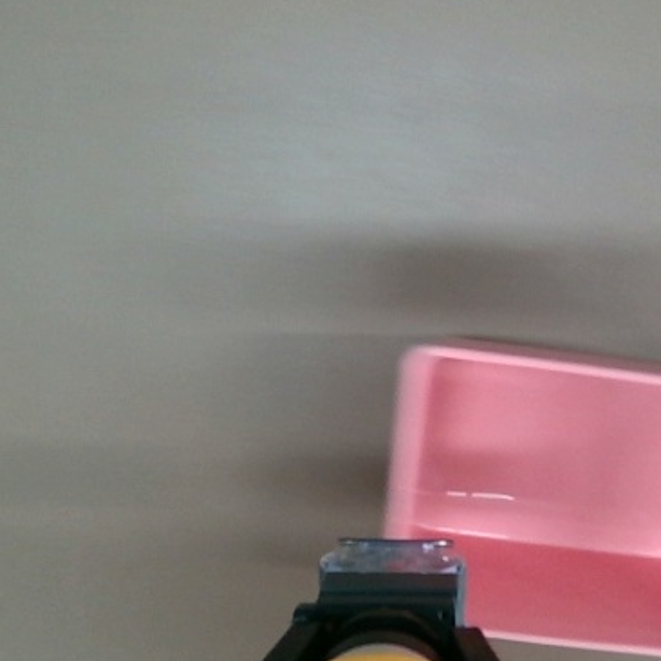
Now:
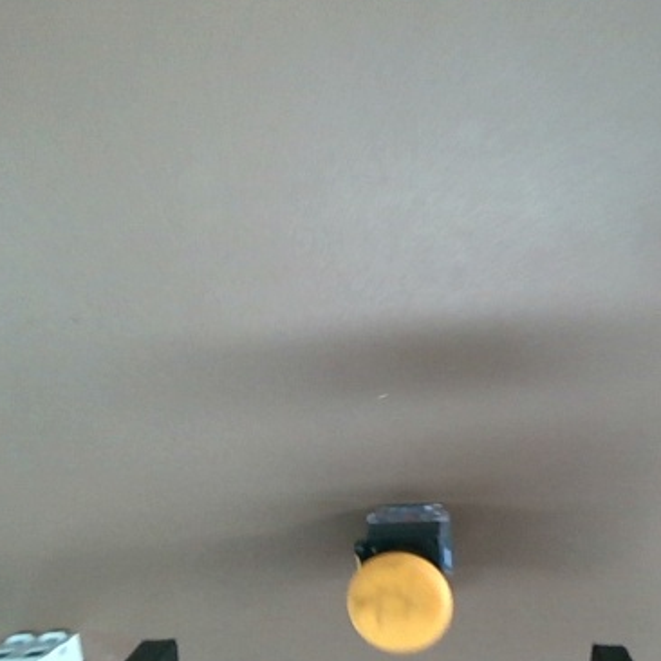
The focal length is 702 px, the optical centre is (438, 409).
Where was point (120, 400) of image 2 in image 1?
out of view
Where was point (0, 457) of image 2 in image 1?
out of view
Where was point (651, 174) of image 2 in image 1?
[56, 291]
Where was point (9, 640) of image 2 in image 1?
out of view
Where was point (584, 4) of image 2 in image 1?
out of view
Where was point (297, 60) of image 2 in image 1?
out of view
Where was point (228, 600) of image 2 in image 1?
out of view
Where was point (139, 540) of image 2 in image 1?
out of view
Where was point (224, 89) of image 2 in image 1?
out of view
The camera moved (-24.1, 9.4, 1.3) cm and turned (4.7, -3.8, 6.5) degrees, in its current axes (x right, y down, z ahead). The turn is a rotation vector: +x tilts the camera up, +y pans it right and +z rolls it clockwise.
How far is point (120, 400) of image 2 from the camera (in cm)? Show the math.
Match in image 1: out of view, so can't triangulate
Depth ≈ 32.6 cm
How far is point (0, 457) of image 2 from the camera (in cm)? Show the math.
Match in image 1: out of view, so can't triangulate
Depth ≈ 33.2 cm
